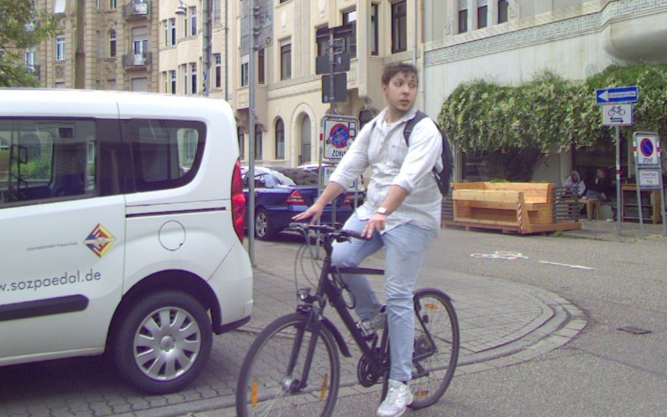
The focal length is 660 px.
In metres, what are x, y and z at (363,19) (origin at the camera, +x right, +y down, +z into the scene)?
(1.07, -6.81, 24.61)

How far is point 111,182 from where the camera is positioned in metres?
3.84

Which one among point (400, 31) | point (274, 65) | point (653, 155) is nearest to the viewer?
point (653, 155)

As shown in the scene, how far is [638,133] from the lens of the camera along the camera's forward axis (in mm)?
14727

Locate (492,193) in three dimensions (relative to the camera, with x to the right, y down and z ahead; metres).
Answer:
(3.51, -0.35, 15.44)

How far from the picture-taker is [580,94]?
1693cm

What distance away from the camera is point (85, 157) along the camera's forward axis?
148 inches

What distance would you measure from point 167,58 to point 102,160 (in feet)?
138

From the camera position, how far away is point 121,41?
47.6 metres

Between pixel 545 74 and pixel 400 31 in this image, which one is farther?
pixel 400 31

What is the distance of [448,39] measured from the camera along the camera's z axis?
72.5 feet

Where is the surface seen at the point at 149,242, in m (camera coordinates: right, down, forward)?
(-1.13, 0.20, 3.97)

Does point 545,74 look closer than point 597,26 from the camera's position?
No

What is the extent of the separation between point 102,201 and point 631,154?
13.0 metres

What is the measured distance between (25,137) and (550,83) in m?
16.4

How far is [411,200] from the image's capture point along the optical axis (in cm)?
365

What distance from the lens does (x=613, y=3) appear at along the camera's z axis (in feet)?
53.9

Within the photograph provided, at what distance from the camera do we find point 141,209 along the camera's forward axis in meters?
3.94

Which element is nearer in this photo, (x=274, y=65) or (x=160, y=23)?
(x=274, y=65)

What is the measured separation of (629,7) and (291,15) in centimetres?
1721

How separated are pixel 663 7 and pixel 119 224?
15.1 meters

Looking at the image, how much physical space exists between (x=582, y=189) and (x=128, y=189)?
627 inches

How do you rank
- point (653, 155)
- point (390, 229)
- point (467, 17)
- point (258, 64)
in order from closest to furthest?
1. point (390, 229)
2. point (653, 155)
3. point (467, 17)
4. point (258, 64)
